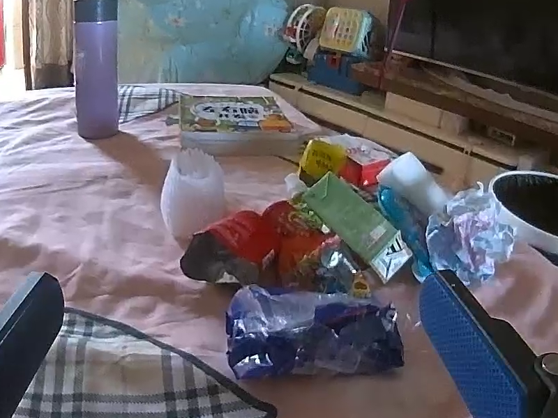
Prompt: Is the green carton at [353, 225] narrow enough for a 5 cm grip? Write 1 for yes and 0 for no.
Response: 1

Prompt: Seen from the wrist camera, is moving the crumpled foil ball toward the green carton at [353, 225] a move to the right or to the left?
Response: left

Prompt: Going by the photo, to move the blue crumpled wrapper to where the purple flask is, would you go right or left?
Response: left

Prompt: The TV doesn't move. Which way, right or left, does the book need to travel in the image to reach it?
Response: right

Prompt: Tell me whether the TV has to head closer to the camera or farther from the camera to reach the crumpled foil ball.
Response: closer

